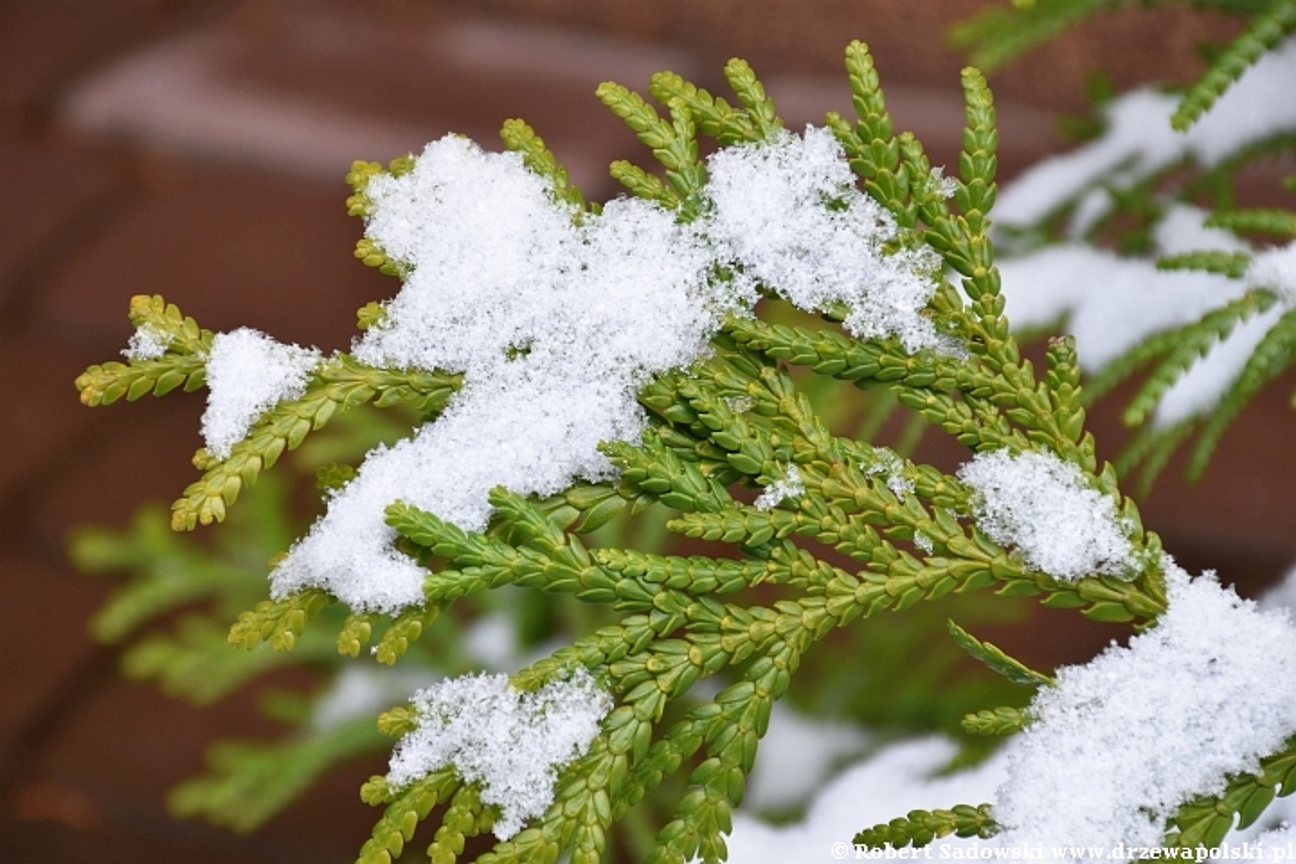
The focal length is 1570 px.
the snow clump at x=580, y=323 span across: 4.2 centimetres
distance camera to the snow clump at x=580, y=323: 19.0 centimetres
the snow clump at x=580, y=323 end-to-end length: 8.5 centimetres
